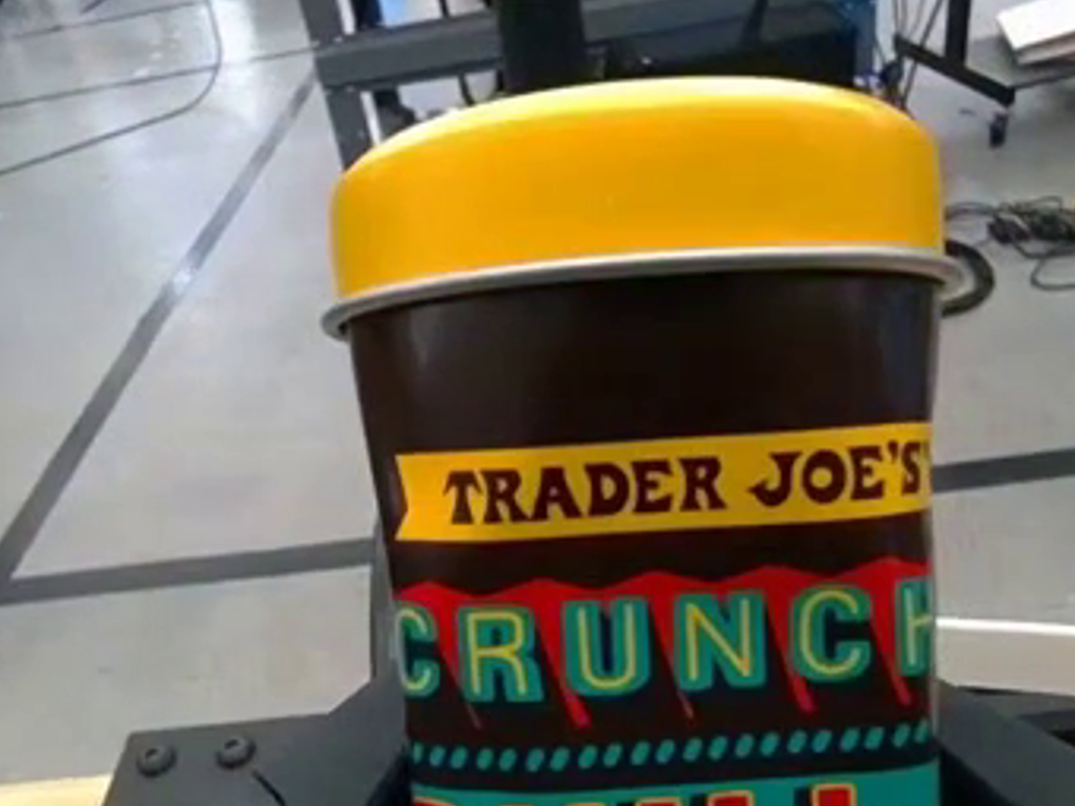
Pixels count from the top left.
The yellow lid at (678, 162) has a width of 0.011 meters.
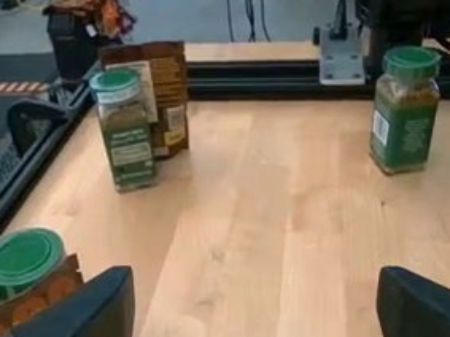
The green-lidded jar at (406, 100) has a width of 0.051 meters.
